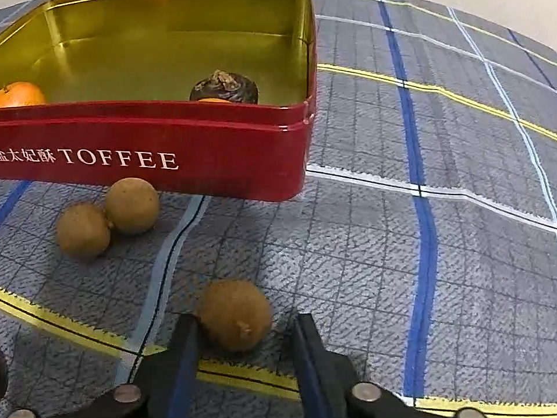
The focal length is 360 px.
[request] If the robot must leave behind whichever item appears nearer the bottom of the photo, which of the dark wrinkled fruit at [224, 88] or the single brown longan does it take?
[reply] the dark wrinkled fruit
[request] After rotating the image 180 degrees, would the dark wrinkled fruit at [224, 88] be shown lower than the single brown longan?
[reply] yes
